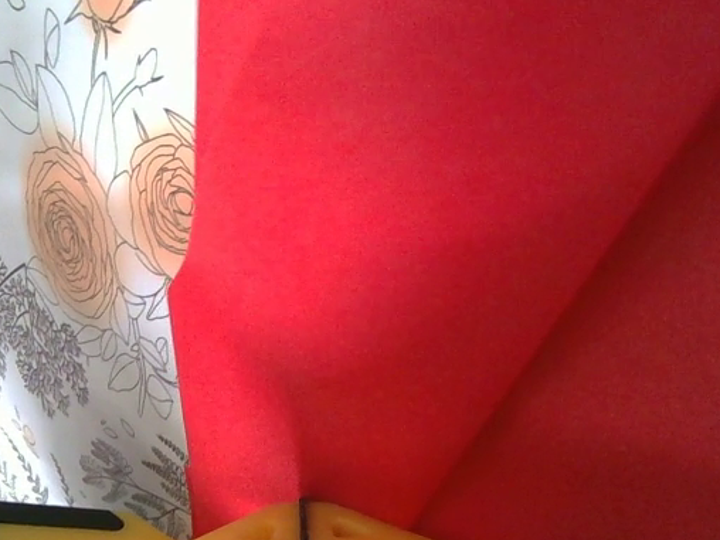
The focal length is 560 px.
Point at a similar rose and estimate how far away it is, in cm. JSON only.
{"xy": [71, 231], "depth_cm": 12.2}
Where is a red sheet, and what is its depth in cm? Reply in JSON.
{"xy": [430, 153], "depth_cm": 5.7}
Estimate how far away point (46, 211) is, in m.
0.128
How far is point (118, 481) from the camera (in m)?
0.145
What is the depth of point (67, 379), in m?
0.147
